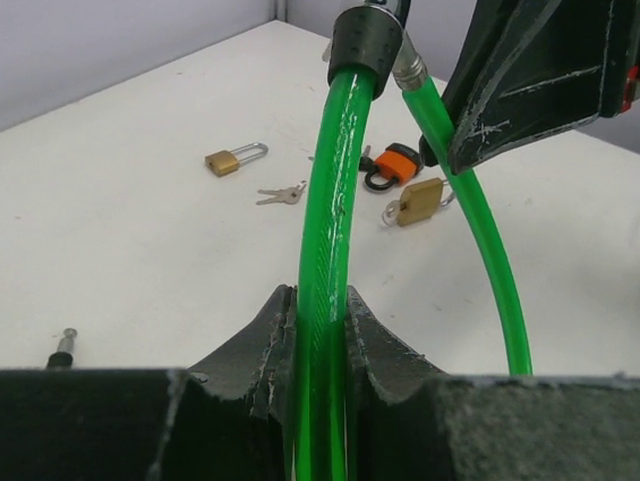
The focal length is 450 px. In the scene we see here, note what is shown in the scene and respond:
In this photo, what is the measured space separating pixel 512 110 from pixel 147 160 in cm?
40.9

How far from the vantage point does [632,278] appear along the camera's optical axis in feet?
1.398

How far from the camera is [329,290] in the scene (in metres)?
0.110

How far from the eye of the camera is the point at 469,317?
0.381 meters

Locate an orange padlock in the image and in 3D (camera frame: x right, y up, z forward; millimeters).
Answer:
[394, 167], at (82, 80, 487)

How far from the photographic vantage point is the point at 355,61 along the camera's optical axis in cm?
12.4

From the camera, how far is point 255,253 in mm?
411

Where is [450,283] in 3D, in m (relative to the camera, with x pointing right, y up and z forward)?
(0.119, -0.039, 0.405)

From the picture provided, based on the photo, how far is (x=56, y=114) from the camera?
1.783 feet

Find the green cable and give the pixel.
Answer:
[326,193]

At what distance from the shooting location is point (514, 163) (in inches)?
21.43

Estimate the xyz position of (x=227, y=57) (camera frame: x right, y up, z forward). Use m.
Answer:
(-0.143, 0.282, 0.684)

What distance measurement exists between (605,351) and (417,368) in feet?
1.212

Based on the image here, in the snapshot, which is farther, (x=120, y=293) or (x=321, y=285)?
(x=120, y=293)

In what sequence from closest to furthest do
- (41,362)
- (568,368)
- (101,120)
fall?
(41,362), (568,368), (101,120)

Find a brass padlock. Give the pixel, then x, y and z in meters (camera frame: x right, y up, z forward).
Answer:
(236,159), at (-0.092, 0.089, 0.489)

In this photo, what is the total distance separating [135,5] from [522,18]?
1.937 feet

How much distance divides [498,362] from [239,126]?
1.300 ft

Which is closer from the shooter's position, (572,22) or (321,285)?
(321,285)

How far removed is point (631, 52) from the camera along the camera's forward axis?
0.184 metres
